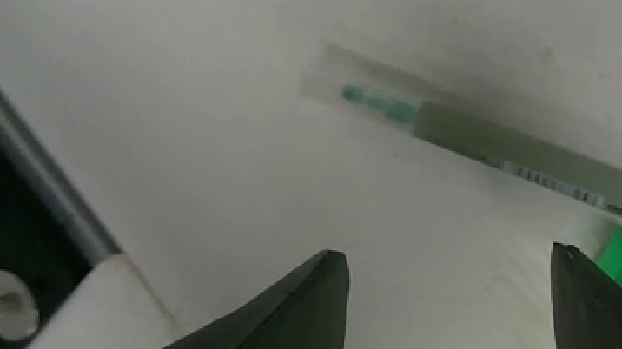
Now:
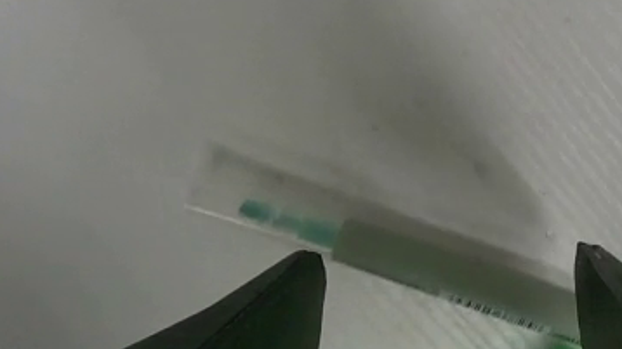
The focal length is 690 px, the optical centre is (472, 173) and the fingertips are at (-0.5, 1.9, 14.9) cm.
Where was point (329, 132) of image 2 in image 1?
[413, 23]
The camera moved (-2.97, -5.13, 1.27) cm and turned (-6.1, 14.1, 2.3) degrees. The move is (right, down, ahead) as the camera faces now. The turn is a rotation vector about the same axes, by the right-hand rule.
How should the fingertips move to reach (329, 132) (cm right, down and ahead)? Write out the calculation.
Match in image 1: (413, 23)
Lens distortion: small
Corrected for the turn = (413, 23) rotated by (6.1, -14.1, -2.3) degrees = (222, -61)
Parallax in y = -61 - 132 = -193 px
Pixels from centre = -61 - 173 = -234 px
Depth = (focal length × move down - pixels from centre × move ahead) / parallax = (690 × (-5.13) - (-234) × 1.27) / (-193) = (-3539.7 - (-297.18)) / (-193) = -3242.52 / (-193) = 16.8 cm
Right of the camera = (x - centre x) × depth / focal length = (329 - 472) × 16.8 / 690 = -3.5 cm
Down from the camera = (y - centre y) × depth / focal length = (132 - 173) × 16.8 / 690 = -1.0 cm
Offset = (right, down, depth) - fingertips = (-3.5, -1.0, 16.8) - (-0.5, 1.9, 14.9) = (-3.0, -2.9, 1.9) cm
Would the fingertips close on that exact spot? no
